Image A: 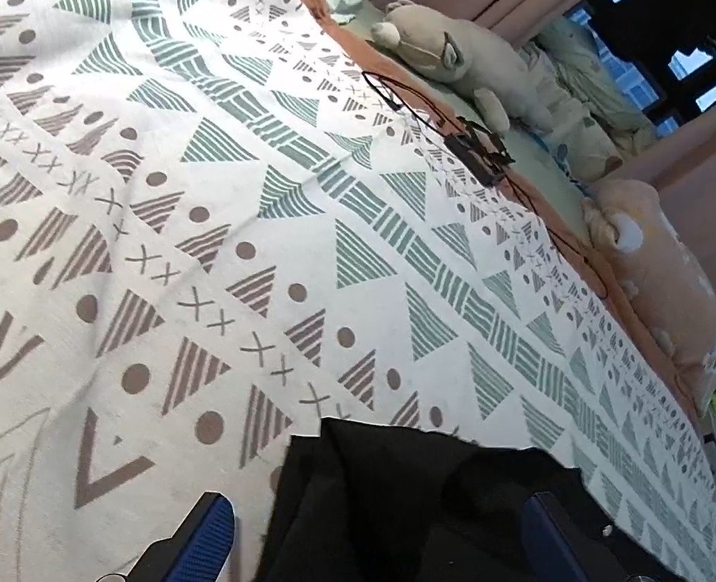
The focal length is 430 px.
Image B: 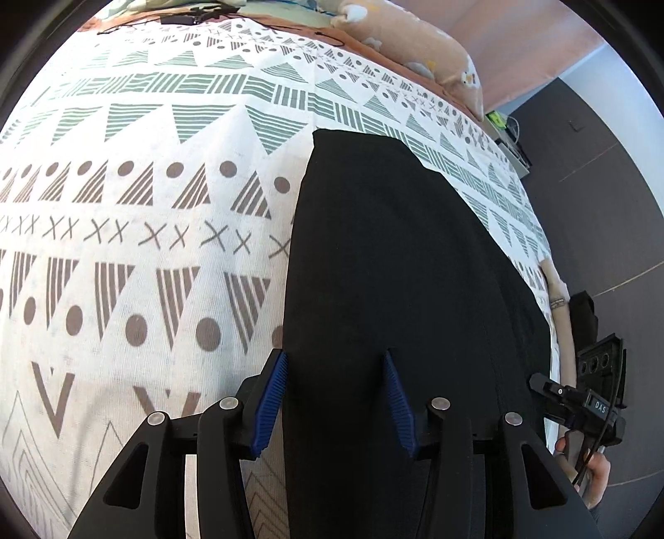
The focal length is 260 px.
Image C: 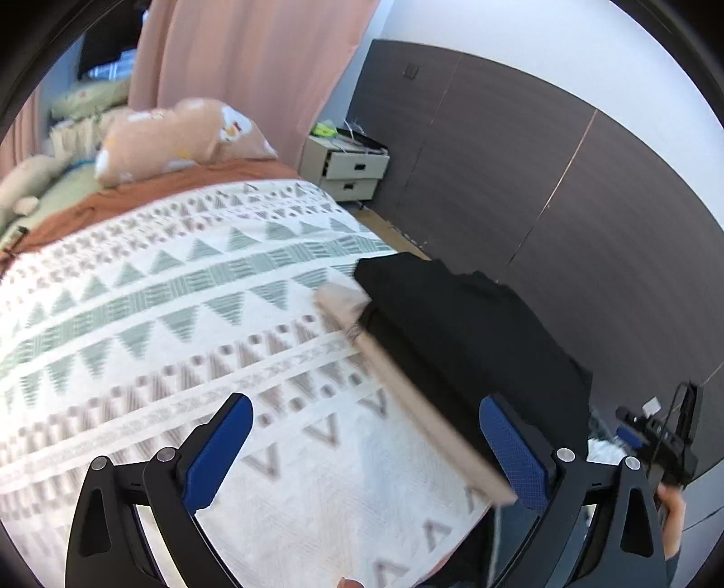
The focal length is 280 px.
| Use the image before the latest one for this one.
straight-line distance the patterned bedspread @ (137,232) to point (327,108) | 26.5 cm |
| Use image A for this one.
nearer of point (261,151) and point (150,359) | point (150,359) |
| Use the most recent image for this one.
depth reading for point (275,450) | 28.5 cm |
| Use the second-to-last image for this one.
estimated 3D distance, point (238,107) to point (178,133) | 7.4 cm |
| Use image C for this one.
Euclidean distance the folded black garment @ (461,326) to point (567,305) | 106.9 cm |
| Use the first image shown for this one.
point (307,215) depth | 35.3 cm |
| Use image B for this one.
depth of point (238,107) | 20.0 cm |
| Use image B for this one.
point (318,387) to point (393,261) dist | 8.8 cm |
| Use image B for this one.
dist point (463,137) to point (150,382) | 66.6 cm |
